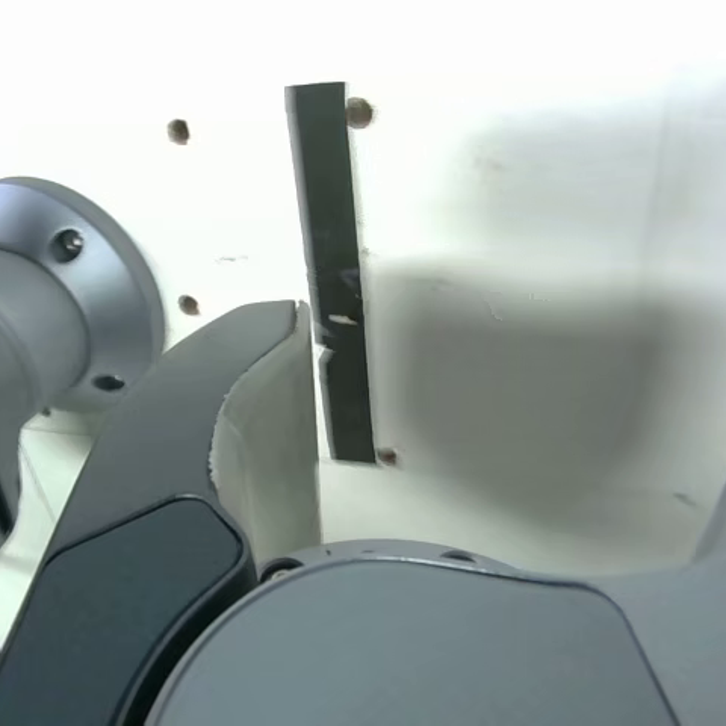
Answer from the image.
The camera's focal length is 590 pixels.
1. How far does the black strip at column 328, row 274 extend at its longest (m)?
0.150 m
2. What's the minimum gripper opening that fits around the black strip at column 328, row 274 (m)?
0.019 m
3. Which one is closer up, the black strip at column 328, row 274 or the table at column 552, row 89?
the table
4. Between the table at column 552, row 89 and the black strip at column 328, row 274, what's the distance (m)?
0.092 m
